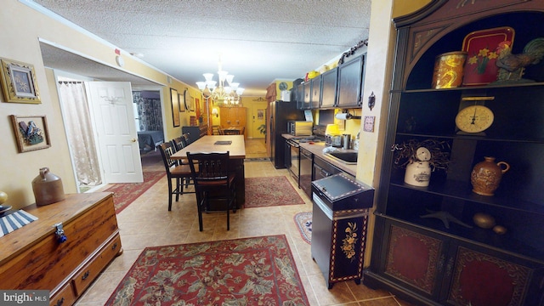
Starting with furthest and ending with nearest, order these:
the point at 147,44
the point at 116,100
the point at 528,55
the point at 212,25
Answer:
1. the point at 116,100
2. the point at 147,44
3. the point at 212,25
4. the point at 528,55

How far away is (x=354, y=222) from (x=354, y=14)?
2.10 meters

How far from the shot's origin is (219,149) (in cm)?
318

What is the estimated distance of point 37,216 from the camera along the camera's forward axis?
4.67 feet

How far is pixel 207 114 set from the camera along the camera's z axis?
9133 millimetres

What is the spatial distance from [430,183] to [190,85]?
7.37 m

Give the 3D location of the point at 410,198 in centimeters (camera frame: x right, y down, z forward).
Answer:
(112, 37, 155)

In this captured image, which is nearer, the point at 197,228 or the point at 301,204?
the point at 197,228

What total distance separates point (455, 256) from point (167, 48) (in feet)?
13.6

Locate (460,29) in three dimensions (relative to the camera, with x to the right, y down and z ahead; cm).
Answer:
(125, -82, 128)

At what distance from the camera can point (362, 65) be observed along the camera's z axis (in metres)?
2.28

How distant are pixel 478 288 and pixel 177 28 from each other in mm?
3610

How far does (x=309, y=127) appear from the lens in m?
4.47

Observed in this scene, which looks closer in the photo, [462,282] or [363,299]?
[462,282]

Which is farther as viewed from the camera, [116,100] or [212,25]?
[116,100]

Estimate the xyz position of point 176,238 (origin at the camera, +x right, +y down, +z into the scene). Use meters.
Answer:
(-1.11, 0.99, 2.24)

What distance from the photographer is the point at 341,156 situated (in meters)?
2.43

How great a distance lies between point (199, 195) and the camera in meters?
2.34

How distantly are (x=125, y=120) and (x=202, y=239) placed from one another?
2947 mm

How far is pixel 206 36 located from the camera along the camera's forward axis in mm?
2572

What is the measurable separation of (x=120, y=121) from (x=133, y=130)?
281 millimetres

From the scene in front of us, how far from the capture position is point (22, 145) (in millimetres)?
1596

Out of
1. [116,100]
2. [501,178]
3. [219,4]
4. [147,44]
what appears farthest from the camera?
[116,100]
